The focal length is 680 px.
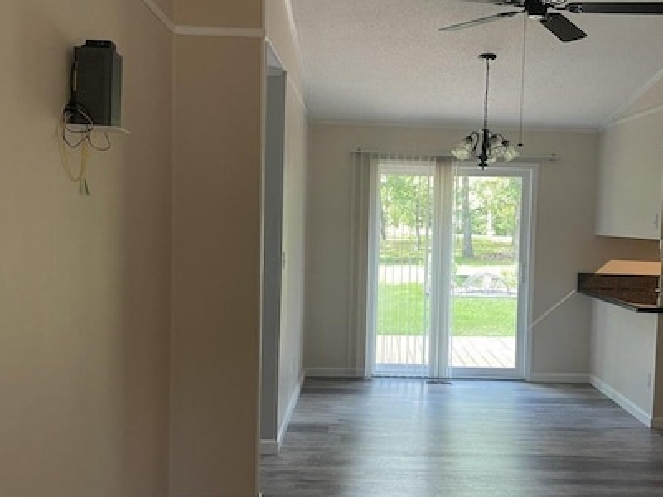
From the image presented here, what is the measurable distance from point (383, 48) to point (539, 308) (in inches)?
122

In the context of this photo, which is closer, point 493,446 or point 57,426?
point 57,426

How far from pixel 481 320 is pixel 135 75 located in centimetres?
466

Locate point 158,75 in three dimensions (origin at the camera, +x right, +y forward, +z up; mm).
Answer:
(-771, 3130, 773)

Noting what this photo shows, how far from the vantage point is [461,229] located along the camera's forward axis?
6.57 meters

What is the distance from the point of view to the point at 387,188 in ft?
21.6

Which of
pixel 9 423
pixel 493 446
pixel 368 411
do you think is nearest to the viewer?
pixel 9 423

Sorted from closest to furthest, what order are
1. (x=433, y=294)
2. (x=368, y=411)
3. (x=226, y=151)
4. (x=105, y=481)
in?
1. (x=105, y=481)
2. (x=226, y=151)
3. (x=368, y=411)
4. (x=433, y=294)

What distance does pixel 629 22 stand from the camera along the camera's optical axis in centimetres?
440

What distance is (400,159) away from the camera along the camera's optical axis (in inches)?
257

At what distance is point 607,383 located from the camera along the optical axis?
606 cm

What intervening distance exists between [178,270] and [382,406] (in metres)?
2.73

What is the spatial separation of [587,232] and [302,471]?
3990mm

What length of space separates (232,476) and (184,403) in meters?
0.44

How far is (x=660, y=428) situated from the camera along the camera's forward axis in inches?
195

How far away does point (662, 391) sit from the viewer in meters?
4.98

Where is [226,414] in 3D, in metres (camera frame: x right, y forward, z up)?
(-0.52, 3.39, -0.84)

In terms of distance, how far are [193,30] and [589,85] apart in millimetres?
3484

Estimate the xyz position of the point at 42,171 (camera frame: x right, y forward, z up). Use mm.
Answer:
(-823, 2009, 218)

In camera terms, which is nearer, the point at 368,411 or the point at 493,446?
the point at 493,446

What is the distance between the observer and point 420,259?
6.49m

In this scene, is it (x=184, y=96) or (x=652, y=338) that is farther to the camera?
(x=652, y=338)

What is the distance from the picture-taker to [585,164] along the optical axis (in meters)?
6.55
